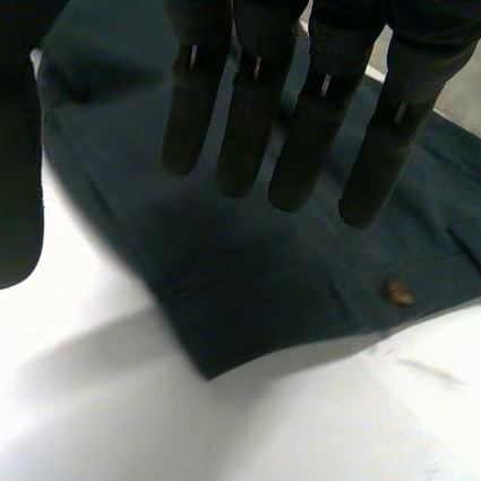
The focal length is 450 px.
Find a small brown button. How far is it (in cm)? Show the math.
Location: (395, 292)
Endpoints: (384, 287), (413, 299)
Size in the image = √((413 - 384)² + (299 - 287)²) = 31 px
Physical size ≈ 2.0 cm
Distance = focal length · physical size / size in the image = 450 · 2.0 / 31 = 29.0 cm
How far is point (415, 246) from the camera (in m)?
0.303
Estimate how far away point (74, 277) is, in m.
0.227
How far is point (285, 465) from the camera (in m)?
0.186
